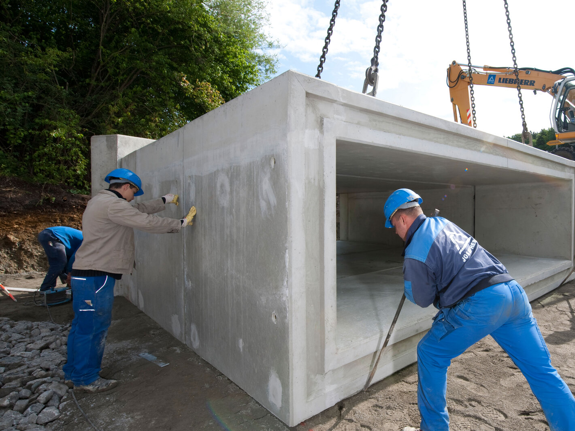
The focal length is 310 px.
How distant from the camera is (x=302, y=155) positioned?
2.21 m

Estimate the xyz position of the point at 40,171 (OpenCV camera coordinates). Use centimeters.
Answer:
(-679, -120, 852)

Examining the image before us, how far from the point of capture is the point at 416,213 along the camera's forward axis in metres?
2.30

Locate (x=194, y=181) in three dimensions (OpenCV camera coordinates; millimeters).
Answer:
(-1013, -375, 3389)

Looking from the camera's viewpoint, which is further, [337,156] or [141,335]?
[141,335]

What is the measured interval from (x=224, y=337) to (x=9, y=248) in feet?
26.0

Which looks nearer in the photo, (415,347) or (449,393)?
(449,393)

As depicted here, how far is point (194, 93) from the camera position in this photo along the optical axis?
10.2 meters

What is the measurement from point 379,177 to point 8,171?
9283mm

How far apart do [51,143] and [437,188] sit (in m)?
10.2

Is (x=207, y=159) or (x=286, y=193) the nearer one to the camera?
(x=286, y=193)

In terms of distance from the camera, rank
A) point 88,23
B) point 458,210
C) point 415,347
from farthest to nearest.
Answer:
1. point 88,23
2. point 458,210
3. point 415,347

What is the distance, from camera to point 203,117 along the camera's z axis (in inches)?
127

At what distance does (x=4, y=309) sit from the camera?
5129 mm

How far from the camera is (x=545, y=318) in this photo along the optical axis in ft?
14.7

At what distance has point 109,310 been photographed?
302 centimetres

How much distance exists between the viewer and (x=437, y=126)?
10.3ft

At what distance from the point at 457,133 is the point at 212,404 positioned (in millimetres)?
3609

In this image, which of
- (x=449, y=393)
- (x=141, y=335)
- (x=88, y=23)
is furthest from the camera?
(x=88, y=23)

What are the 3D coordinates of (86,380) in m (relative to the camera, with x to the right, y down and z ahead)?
(-1.84, 1.51, 2.84)

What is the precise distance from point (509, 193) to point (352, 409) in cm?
659

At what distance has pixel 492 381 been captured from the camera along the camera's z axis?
2910mm

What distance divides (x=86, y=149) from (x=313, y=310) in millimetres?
9216
